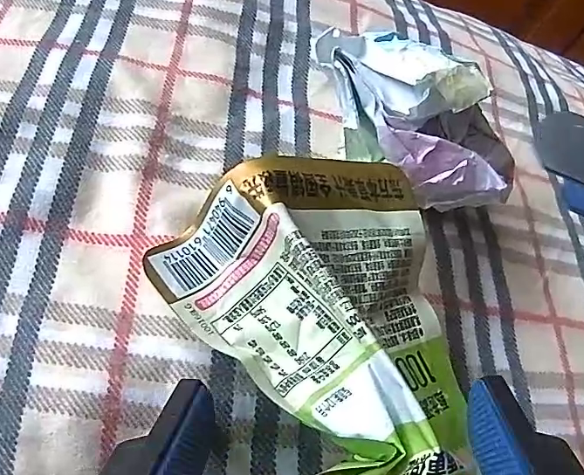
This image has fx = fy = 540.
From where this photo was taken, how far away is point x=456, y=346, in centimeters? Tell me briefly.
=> Along the camera's viewing axis, point x=456, y=346 is 17.1 cm out.
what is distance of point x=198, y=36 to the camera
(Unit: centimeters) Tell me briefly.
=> Relative to the camera, point x=198, y=36 sits at a depth of 21.1 cm.
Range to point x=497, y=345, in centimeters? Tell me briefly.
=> Measured from the camera, point x=497, y=345 is 17.7 cm away.
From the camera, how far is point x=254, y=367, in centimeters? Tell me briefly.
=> Along the camera's viewing axis, point x=254, y=367 is 12.8 cm out.
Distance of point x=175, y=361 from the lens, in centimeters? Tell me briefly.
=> Relative to the camera, point x=175, y=361 sits at a depth of 13.8 cm.
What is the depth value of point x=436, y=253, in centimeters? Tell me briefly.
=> Along the camera's viewing axis, point x=436, y=253 is 19.0 cm out.
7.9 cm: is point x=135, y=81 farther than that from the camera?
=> Yes.
